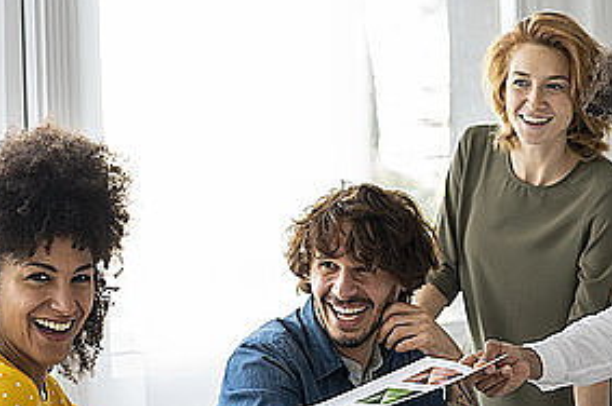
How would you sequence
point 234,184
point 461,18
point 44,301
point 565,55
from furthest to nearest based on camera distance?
point 461,18 > point 234,184 > point 565,55 > point 44,301

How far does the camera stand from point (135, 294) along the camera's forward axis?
154 inches

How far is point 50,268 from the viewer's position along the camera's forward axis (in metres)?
2.39

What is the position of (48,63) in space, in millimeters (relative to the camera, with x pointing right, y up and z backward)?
(-535, 290, -3663)

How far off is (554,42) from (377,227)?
3.28 ft

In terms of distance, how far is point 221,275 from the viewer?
13.7 feet

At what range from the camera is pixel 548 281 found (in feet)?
11.8

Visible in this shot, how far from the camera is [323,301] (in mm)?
2788

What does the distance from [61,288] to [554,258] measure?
1.48 metres

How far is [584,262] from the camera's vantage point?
3.55 m

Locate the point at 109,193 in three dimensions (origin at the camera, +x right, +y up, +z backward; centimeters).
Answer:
(-28, 1, -251)

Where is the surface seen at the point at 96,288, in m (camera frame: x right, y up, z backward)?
(-0.30, -0.12, -2.54)

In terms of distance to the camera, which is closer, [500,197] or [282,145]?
[500,197]

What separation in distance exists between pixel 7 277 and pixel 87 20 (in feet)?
4.86

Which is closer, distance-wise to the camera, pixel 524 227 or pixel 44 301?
pixel 44 301

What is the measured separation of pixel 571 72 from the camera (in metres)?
3.60

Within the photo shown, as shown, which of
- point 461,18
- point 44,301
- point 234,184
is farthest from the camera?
point 461,18

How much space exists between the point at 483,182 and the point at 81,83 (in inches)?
35.2

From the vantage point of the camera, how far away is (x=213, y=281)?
4.16 metres

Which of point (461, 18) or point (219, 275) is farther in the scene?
point (461, 18)

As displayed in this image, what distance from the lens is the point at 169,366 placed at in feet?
13.2

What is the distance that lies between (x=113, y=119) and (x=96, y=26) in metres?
0.21

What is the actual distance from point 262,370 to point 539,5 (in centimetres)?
323
